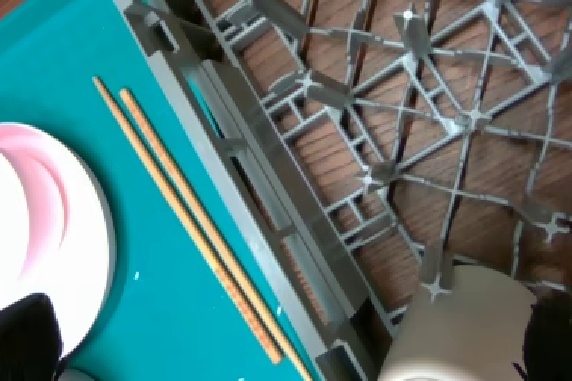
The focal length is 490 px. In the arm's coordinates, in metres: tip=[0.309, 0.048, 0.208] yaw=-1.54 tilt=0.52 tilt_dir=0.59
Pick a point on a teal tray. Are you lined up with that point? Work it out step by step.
Teal tray: at (170, 350)
Spot straight below the gripper: (391, 204)
Gap right in the image ≈ -0.156 m
Gap up in the image ≈ -0.112 m
Image right, in the arm's axes = (cos(yaw), sin(yaw)) = (cos(-1.54), sin(-1.54)) = (0.031, -1.000)
Image up, in the arm's axes = (-sin(yaw), cos(yaw)) = (1.000, 0.031)
Move = gap right × image right + gap up × image up = -0.156 × (0.031, -1.000) + (-0.112) × (1.000, 0.031) = (-0.117, 0.153) m
Target = tip + move = (0.309, 0.048) + (-0.117, 0.153) = (0.192, 0.201) m
Distance to move = √((-0.117)² + 0.153²) = 0.193 m
Lined up (within 0.02 m)? 0.193 ≥ 0.02, so no
